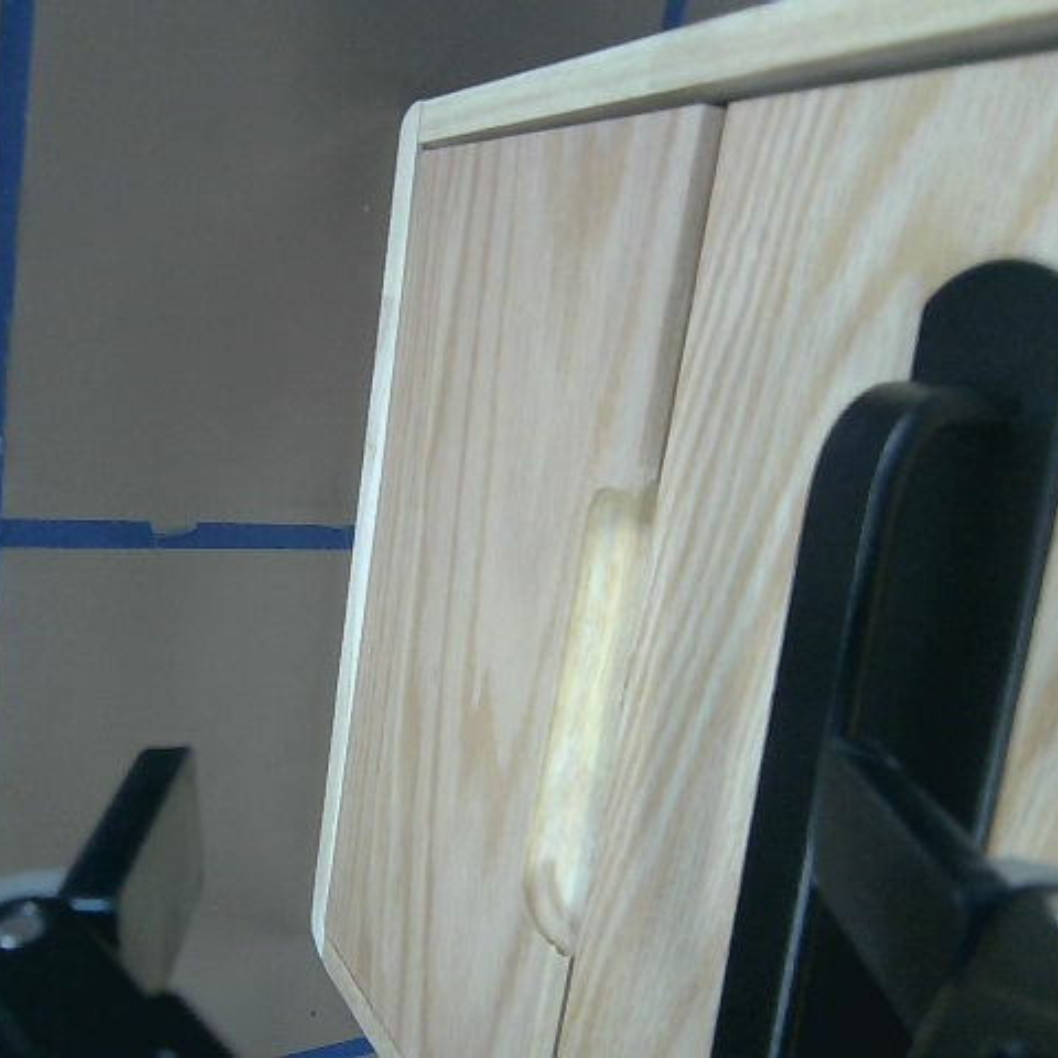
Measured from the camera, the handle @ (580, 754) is 25.6 cm away.
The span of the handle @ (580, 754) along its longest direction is 11.6 cm.
